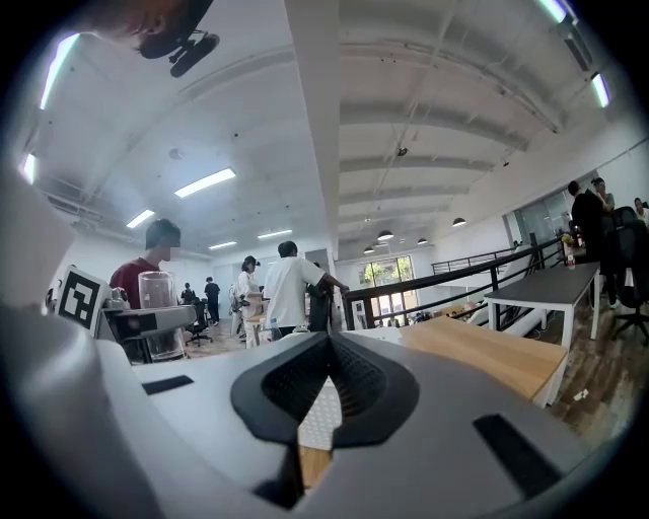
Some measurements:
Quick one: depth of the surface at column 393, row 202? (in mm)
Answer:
4785 mm from the camera.
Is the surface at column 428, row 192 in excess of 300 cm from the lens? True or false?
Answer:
True.
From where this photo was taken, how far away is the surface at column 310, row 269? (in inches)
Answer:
Roughly 54.0 in.
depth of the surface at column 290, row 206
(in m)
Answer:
It's about 4.563 m away.
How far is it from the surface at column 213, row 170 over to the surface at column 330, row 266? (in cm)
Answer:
It's about 458.7 cm.
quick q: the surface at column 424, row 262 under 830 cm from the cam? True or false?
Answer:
True.
